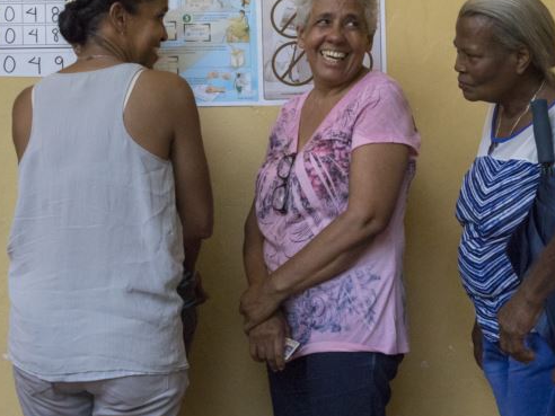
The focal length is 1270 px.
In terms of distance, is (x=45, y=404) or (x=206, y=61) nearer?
(x=45, y=404)

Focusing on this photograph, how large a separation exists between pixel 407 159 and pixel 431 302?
28.7 inches

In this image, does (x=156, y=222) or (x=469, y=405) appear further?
(x=469, y=405)

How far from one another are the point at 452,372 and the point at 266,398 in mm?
586

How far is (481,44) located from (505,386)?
0.85 metres

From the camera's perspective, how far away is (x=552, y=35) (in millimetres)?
3182

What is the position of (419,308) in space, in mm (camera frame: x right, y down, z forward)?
(443, 313, 3975)

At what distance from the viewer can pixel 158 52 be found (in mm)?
3907

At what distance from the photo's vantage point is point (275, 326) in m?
3.44

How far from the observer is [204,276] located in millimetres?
3988

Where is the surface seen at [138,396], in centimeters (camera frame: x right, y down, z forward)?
(-34, 46, 311)

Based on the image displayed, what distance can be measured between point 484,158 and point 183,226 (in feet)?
2.67

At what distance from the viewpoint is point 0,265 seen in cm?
391

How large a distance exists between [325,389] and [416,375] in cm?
69

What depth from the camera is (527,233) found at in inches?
119

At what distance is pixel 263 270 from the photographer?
142 inches

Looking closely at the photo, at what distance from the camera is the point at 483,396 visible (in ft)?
13.0

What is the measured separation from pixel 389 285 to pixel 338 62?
24.7 inches

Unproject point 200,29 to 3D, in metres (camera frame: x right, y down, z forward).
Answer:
(-0.24, -0.55, 3.91)

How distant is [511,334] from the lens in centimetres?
295

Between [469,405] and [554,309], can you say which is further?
[469,405]
